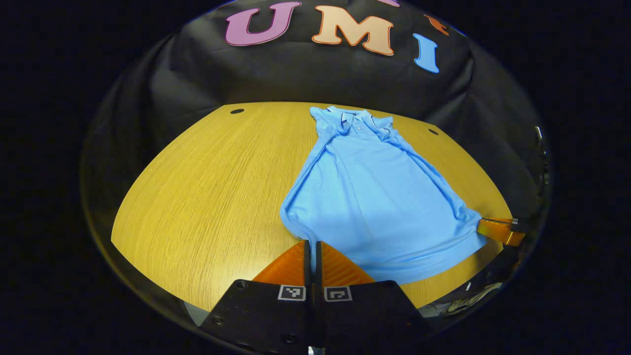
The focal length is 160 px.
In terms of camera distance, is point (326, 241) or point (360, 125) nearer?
point (326, 241)

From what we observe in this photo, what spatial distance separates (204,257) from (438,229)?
13.11 inches

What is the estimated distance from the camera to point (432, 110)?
565 mm

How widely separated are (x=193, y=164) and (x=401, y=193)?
40.3 centimetres

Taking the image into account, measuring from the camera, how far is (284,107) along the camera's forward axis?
51.9 centimetres

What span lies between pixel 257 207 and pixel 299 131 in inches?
9.91

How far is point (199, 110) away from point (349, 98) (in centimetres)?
67.8

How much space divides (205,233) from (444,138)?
83.4cm

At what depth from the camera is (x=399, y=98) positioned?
21.42 inches

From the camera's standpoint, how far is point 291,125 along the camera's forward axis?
0.394 m

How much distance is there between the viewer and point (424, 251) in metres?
0.154

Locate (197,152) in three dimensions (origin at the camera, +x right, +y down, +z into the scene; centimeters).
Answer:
(-27.2, -7.2, 28.4)

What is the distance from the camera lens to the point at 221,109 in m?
0.512

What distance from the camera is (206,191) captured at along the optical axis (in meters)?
0.210

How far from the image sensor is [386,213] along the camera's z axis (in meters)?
0.206

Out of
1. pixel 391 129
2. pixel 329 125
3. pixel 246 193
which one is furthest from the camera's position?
pixel 391 129

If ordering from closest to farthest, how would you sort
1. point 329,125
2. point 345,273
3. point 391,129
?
point 345,273, point 329,125, point 391,129

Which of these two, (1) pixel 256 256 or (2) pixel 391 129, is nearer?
(1) pixel 256 256

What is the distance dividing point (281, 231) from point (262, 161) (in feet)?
0.504

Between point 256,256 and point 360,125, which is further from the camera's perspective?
point 360,125

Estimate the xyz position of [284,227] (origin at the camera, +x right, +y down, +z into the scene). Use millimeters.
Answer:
(-39, 66, 185)

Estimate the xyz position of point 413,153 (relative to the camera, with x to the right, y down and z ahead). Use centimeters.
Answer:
(23.3, -7.1, 31.6)

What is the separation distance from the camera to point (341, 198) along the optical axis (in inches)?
8.77
